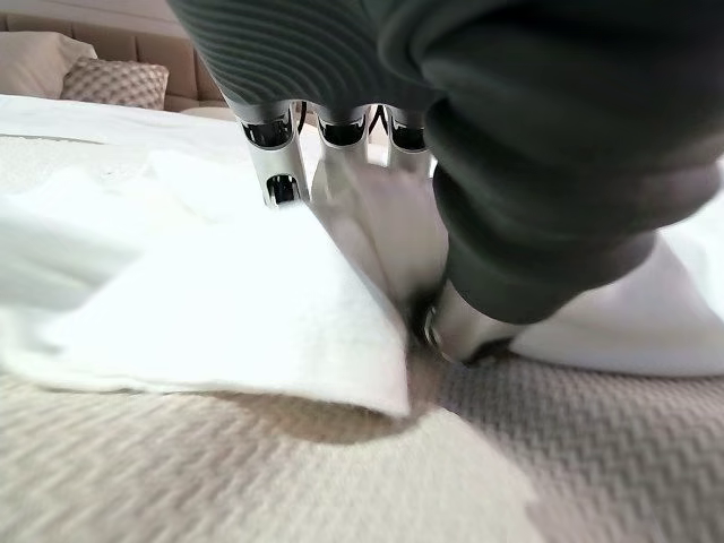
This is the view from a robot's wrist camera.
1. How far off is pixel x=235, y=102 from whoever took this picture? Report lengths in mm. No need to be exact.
Approx. 97 mm
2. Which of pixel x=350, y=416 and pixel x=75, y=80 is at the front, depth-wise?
Pixel x=350, y=416
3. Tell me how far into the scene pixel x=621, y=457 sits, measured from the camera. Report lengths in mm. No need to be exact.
Approx. 67 mm
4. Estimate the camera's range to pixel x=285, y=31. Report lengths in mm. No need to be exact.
Approx. 65 mm
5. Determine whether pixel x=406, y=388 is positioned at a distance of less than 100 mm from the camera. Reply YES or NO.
YES
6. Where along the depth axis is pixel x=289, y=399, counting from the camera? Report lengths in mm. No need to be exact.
Approx. 68 mm
